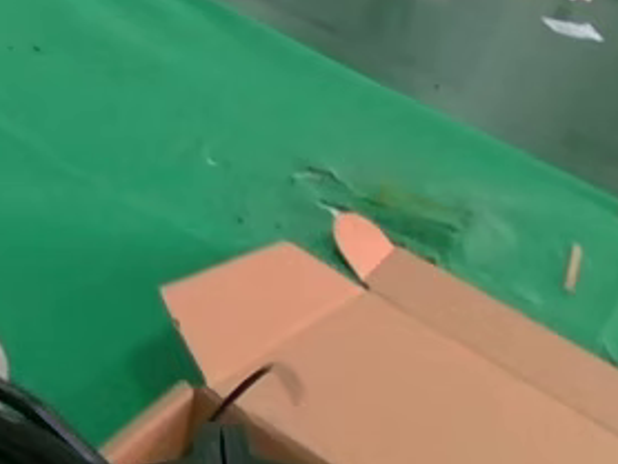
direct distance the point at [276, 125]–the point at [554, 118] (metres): 2.218
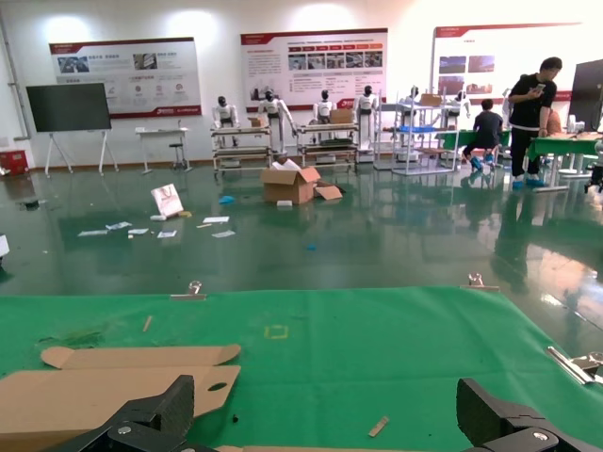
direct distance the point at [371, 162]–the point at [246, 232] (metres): 4.273
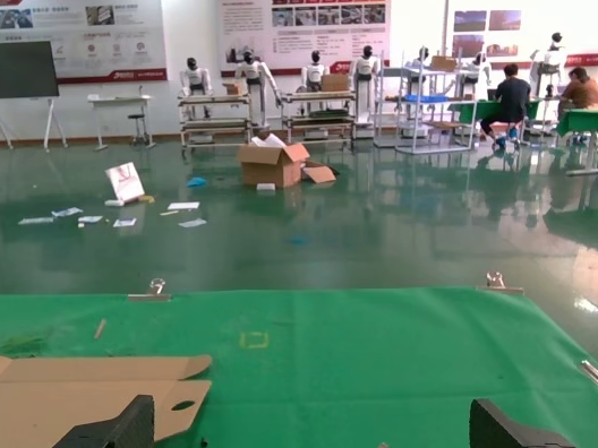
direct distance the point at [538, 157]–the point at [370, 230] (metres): 3.720
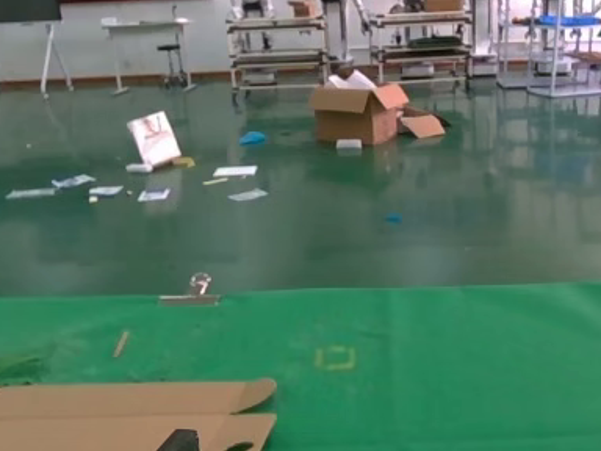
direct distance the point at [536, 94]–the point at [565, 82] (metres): 0.550
